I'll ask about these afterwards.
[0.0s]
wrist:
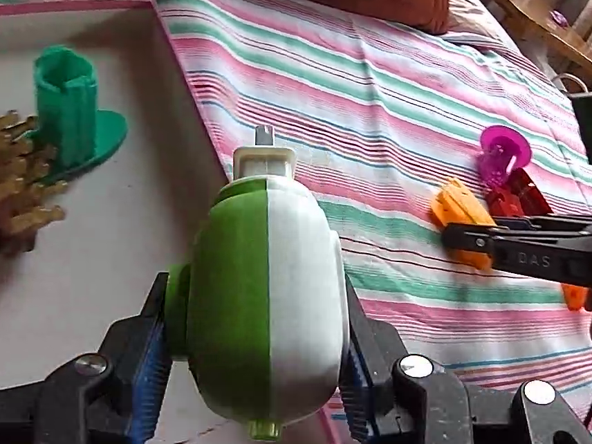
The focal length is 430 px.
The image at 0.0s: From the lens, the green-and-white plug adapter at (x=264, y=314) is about 8.4 cm away.
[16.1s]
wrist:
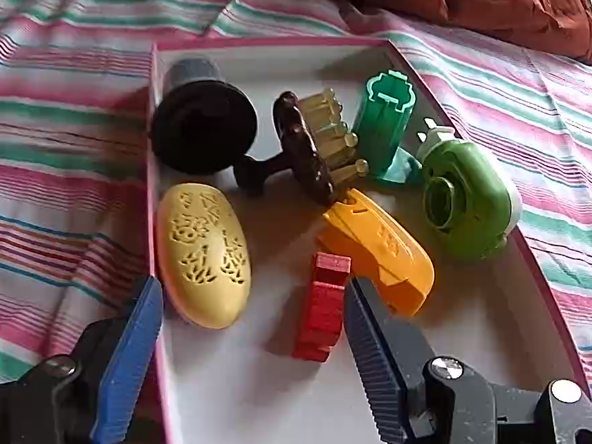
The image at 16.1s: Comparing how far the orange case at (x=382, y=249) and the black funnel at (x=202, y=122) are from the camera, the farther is the black funnel.
